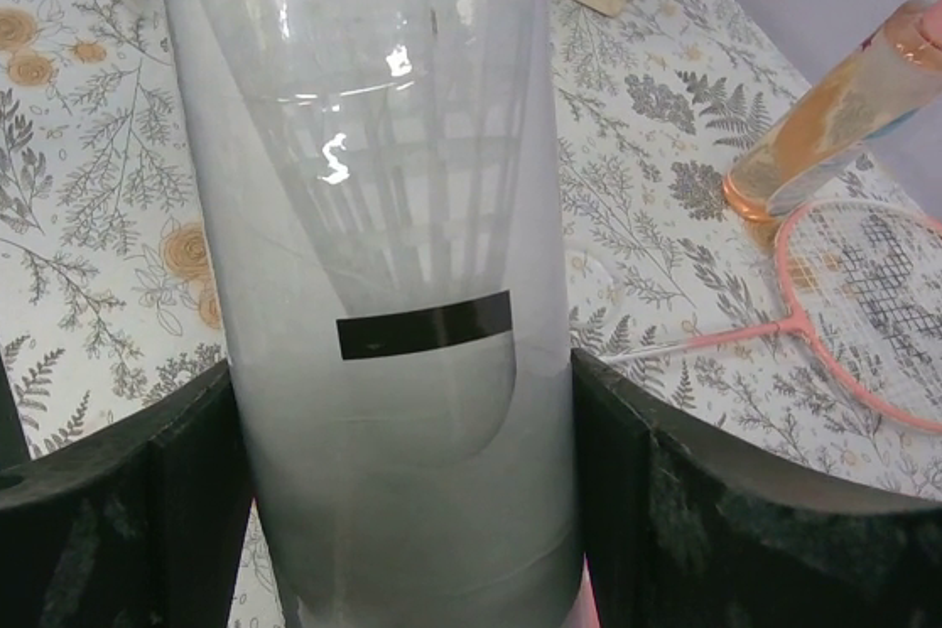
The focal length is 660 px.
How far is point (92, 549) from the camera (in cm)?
7.1
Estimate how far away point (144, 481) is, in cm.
8.5
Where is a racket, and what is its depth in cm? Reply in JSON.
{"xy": [861, 265], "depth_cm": 52.6}
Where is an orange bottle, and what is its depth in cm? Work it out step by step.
Location: (900, 70)
Opposite edges: (822, 81), (877, 139)
Span in pixels = √((877 - 822)² + (139 - 81)²) = 80 px
True span ≈ 5.2 cm
Distance from the camera = focal length · true span / span in pixels = 660 · 5.2 / 80 = 42.9 cm
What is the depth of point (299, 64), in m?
0.087
